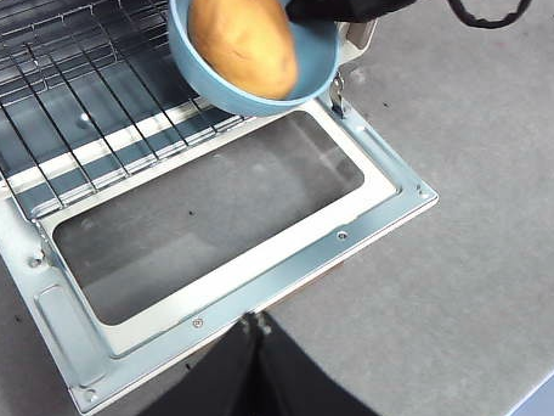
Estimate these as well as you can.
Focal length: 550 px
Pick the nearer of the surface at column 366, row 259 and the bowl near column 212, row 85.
The bowl near column 212, row 85, by the look of it.
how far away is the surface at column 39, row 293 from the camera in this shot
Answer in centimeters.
It's about 35.1 cm away.
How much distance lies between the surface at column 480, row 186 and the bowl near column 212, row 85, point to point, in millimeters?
It's about 261 mm.
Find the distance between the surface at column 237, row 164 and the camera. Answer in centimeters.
The depth is 47.6 cm.
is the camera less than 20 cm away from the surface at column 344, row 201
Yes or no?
No
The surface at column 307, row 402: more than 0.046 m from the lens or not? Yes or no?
Yes
